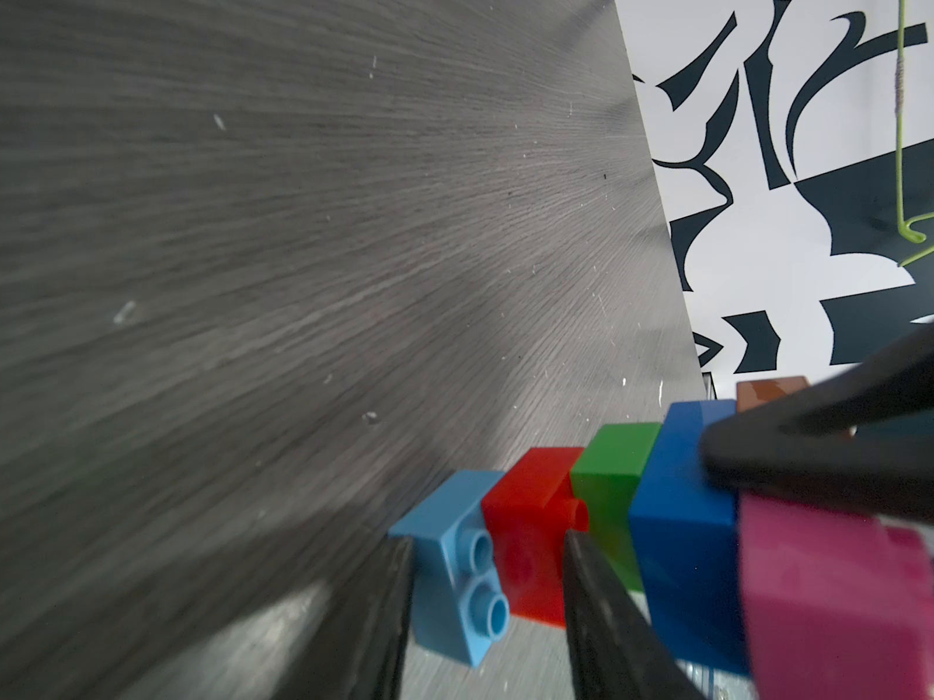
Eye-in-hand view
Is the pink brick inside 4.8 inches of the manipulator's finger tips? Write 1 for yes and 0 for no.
1

